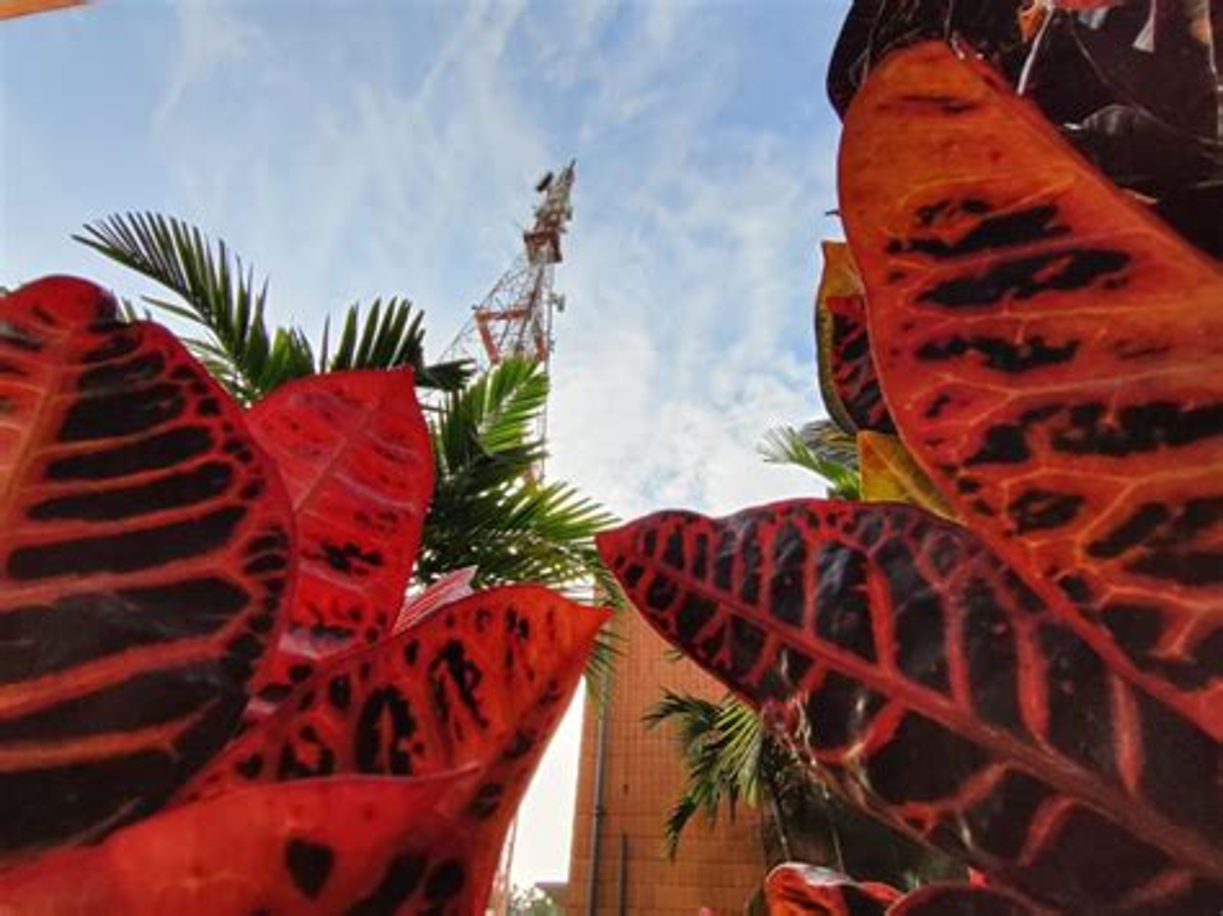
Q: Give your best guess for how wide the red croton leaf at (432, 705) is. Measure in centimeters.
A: 7 cm
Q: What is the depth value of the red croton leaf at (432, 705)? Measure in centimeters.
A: 27 cm
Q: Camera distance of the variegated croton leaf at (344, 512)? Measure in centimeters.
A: 35 cm
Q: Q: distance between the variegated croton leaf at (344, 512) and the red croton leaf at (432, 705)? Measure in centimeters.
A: 11 cm
